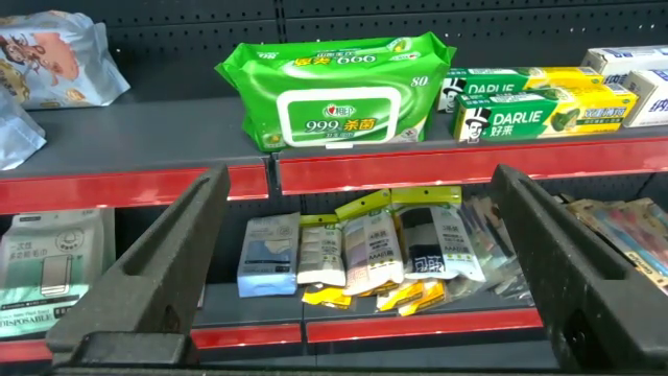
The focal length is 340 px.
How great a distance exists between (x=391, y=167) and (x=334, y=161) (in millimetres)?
63

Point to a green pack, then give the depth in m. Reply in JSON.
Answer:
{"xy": [334, 89], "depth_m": 0.309}

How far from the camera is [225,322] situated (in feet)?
2.24

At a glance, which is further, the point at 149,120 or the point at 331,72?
the point at 149,120

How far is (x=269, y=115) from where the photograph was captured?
33.6 centimetres

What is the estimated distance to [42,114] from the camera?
47.4cm

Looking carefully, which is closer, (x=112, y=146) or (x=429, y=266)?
(x=112, y=146)

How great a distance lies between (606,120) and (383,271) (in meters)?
0.42

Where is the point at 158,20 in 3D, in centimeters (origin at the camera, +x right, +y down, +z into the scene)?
(-27.6, -27.1, 55.6)

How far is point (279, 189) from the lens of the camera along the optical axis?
0.39 m

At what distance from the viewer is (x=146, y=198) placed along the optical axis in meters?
0.40

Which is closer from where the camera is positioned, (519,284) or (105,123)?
(105,123)

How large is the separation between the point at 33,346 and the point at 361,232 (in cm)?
69.5

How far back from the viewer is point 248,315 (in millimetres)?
691

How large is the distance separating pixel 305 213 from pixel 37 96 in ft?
1.77

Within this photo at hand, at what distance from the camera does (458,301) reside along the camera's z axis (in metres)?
0.65

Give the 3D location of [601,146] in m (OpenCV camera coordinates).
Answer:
(0.305, -0.046, 0.379)

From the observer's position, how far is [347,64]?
309mm
